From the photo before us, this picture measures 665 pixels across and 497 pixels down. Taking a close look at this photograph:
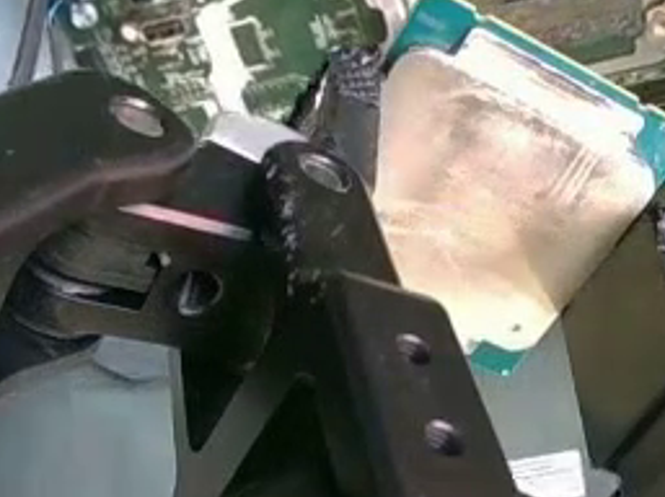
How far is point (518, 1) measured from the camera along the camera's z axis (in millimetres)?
300

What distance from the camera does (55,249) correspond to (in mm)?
102

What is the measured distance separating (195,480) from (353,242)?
0.028 meters

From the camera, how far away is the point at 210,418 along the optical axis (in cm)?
10.8

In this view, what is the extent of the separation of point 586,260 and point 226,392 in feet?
0.213

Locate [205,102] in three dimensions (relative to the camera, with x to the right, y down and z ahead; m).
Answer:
(-0.040, -0.047, 0.334)

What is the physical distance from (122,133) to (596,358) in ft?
0.243

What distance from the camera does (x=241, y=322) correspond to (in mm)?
111

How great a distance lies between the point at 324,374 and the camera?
85mm

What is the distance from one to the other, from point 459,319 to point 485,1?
0.169m

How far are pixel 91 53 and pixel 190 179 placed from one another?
22.9 cm

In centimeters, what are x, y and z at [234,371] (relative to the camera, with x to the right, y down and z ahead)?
(-1.0, 1.3, 11.1)

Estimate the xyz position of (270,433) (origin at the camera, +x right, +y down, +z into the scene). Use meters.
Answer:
(-0.005, 0.017, 0.093)

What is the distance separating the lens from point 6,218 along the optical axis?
85mm

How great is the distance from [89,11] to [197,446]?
0.784 ft

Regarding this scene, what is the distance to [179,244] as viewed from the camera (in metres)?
0.105

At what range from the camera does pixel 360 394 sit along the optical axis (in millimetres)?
79

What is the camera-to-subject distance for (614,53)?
30.7 centimetres

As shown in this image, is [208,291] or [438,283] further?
[438,283]
